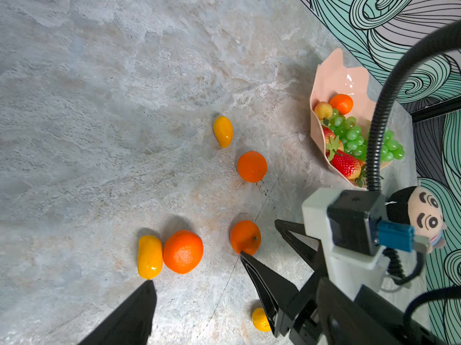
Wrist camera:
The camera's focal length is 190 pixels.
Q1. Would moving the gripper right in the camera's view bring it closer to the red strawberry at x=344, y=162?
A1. yes

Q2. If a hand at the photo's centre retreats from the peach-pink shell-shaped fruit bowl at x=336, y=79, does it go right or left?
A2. left

